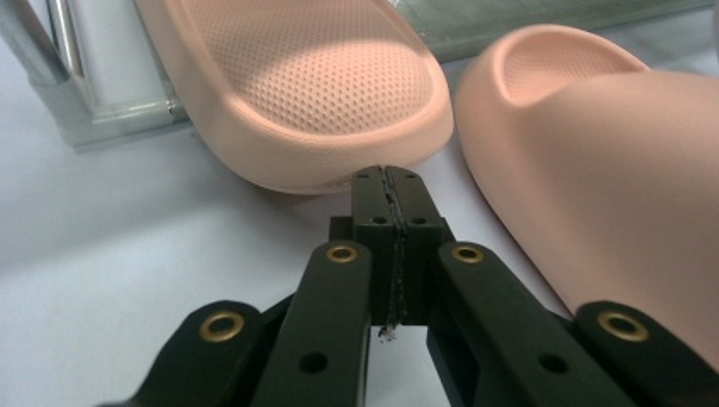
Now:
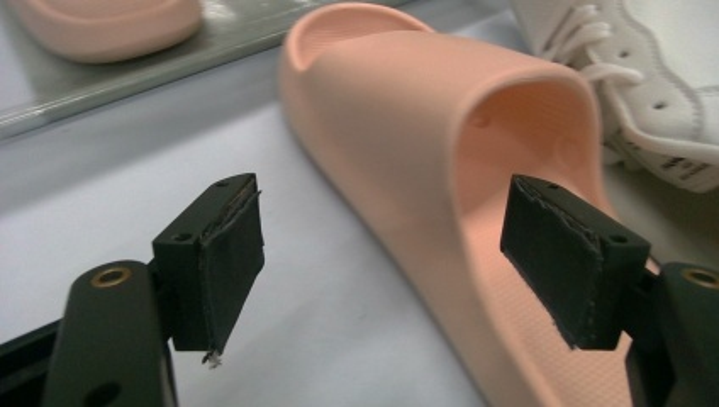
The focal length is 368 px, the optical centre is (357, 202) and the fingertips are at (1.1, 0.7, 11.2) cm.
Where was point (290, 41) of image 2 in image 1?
[493, 69]
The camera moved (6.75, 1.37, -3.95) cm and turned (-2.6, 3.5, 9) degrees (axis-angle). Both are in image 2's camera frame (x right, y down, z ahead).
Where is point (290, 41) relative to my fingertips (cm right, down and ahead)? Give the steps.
Same point in image 1: (493, 69)
Lens distortion: small
Without the rotation = (493, 69) rotated by (2.6, -3.5, -9) degrees = (447, 35)
Parallax in x = 447 − 290 = 157 px
Pixels from centre = 447 − 357 = 90 px
Depth = (focal length × move right − pixels from centre × move ahead) ÷ parallax = (368 × 6.75 − 90 × (-3.95)) ÷ 157 = (2484 − (-355.5)) ÷ 157 = 2839.5 ÷ 157 = 18.1 cm
Right of the camera = (x − centre x) × depth ÷ focal length = (290 − 357) × 18.1 ÷ 368 = -3.3 cm
Down from the camera = (y − centre y) × depth ÷ focal length = (41 − 202) × 18.1 ÷ 368 = -7.9 cm
Offset = (right, down, depth) − fingertips = (-3.3, -7.9, 18.1) − (1.1, 0.7, 11.2) = (-4.4, -8.6, 6.9) cm
Between the fingers? no
